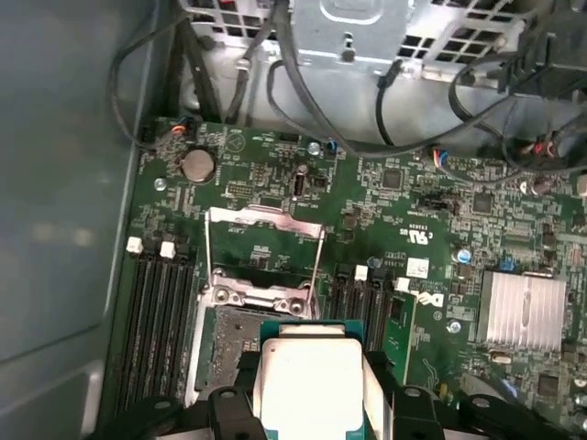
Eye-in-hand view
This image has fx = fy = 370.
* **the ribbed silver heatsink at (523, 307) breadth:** 4.7 cm
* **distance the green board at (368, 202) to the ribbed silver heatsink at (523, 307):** 11.1 cm
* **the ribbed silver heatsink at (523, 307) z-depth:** 21.4 cm
